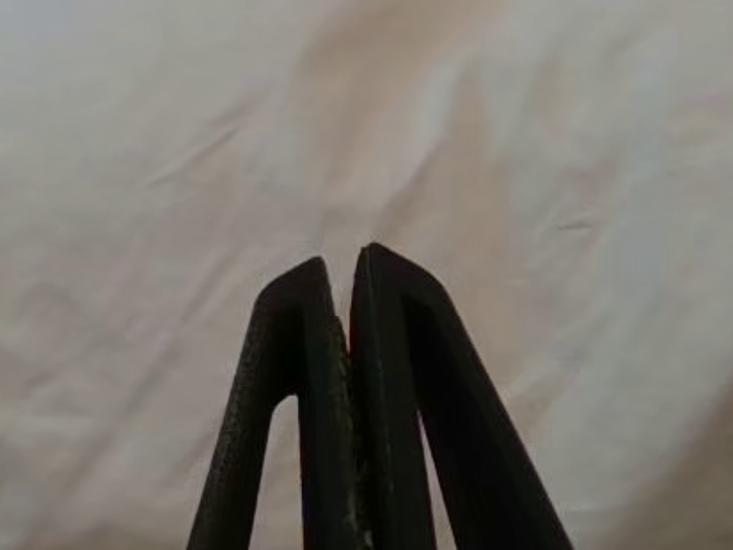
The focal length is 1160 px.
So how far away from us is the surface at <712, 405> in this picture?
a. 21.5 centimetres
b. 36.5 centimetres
b
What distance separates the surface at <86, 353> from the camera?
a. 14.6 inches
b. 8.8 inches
a
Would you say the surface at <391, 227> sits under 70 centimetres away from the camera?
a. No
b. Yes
b
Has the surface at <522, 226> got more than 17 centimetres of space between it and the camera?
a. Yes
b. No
a
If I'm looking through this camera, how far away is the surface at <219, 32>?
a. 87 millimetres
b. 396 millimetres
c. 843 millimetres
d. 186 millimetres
b
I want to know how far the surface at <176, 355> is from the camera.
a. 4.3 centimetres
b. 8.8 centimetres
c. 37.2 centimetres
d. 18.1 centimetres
c
